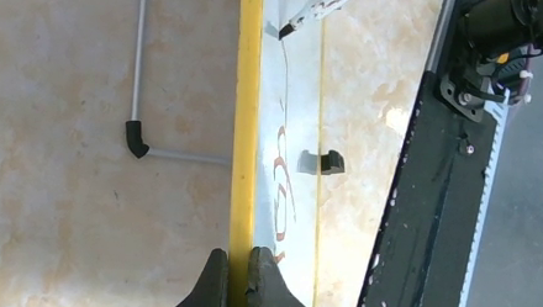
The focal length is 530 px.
Q1. Can you tell how far the surface at <185, 255> is from the camera? Answer in mm. Digits only.
A1. 373

Q2. The surface at <458, 146>: more than 400mm from the lens or not?
A2. Yes.

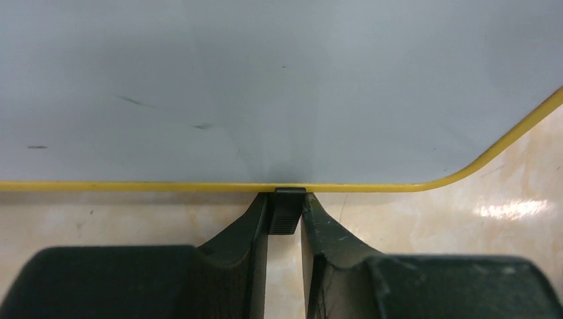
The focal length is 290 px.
Q3. Can you tell how far the surface at <498, 246> is from the camera? Answer in mm. Digits only.
A3. 188

Q4. The surface at <498, 226>: more than 80mm from the lens or not?
A4. Yes.

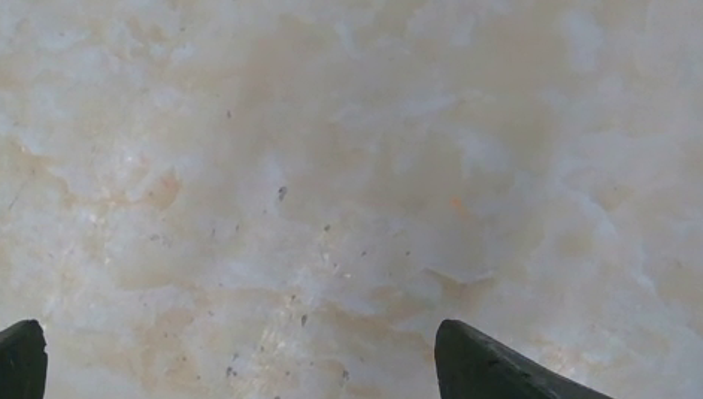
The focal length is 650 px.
Q5. Can you tell how far the surface at <245, 381> is from the camera? Answer in mm. Digits only.
A5. 281

Q6. The surface at <679, 328>: more than 120mm from the lens or not?
A6. Yes.

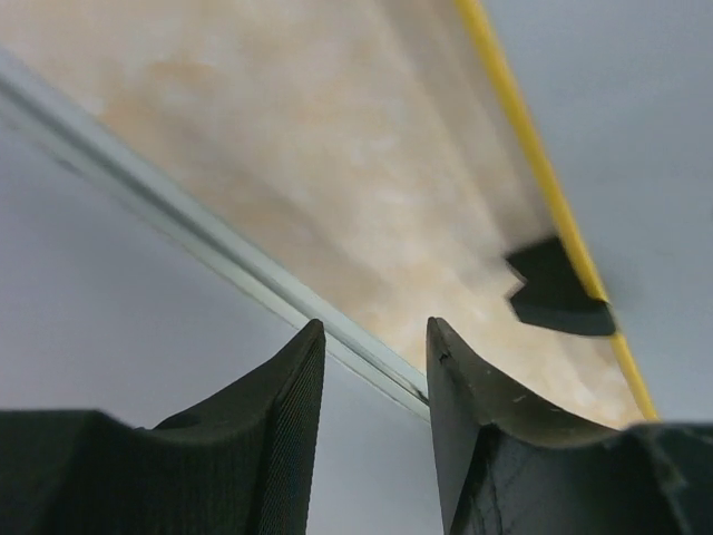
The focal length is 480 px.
Q7. Can you tell how far the surface at <543, 114> is from the camera? Answer in mm. Digits only.
A7. 137

Q8. The surface at <359, 132>: more than 60mm from the lens or not?
A8. Yes.

